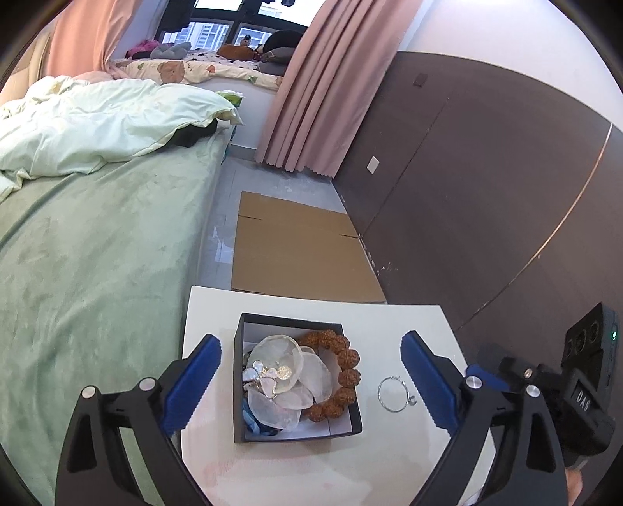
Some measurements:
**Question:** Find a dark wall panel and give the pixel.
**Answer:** (487, 195)

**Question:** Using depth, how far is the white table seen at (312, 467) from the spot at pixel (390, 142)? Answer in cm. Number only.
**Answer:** 141.7

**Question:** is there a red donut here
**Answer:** no

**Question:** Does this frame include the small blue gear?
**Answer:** no

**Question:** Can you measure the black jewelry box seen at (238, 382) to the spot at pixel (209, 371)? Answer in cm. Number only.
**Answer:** 9.6

